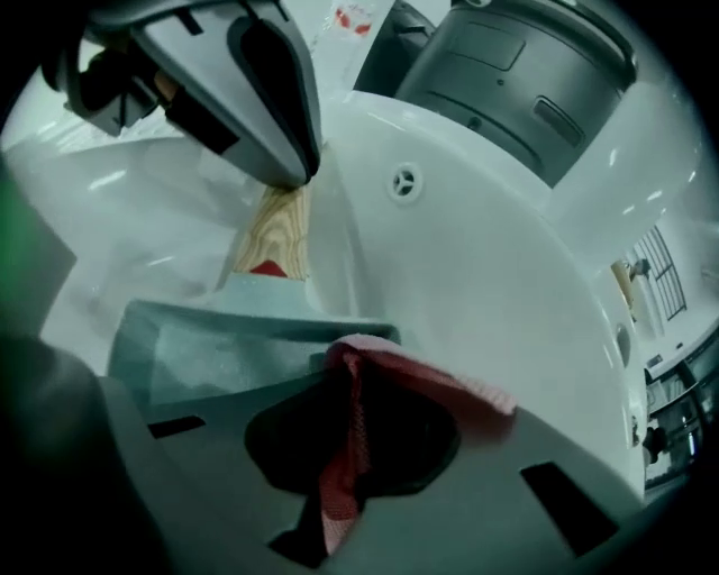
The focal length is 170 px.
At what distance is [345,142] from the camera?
0.13 meters

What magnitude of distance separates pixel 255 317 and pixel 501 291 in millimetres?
124

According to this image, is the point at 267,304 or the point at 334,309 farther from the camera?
the point at 334,309

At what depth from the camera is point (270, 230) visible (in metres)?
0.09

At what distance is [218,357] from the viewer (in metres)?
0.08

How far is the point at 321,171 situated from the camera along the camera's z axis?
0.16 metres

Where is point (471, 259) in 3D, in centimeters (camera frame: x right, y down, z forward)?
(6.0, -1.3, 8.0)

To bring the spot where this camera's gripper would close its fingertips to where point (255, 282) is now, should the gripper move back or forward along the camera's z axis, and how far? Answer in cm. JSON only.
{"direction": "back", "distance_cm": 2.6}

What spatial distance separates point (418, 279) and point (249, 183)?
164mm

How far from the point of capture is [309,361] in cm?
11.9

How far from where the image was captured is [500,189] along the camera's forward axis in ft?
0.20

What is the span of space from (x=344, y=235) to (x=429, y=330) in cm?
10.8

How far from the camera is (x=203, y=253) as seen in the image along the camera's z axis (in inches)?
4.64

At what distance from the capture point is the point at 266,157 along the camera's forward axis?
2.49 inches

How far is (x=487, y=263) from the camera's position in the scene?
2.90 inches

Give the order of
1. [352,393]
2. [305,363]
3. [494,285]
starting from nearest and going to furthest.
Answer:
[494,285]
[352,393]
[305,363]

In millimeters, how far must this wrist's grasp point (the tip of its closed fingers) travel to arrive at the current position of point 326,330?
27

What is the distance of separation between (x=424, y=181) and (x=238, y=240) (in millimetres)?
160

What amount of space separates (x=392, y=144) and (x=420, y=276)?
0.10 m

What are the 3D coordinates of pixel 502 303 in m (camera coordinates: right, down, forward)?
(0.073, 0.010, 0.071)

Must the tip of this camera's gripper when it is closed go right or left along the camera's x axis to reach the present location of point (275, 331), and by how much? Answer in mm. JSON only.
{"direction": "left", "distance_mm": 42}

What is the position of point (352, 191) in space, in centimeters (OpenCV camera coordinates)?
(-0.5, -8.0, 13.5)

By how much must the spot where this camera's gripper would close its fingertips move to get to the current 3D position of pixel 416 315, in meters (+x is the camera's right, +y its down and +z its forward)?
(0.047, -0.032, 0.005)

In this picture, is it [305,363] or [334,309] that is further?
[334,309]

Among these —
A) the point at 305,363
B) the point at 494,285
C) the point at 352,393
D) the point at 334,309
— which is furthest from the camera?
the point at 334,309

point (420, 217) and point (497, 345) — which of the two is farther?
point (420, 217)

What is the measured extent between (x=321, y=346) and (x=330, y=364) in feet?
0.06
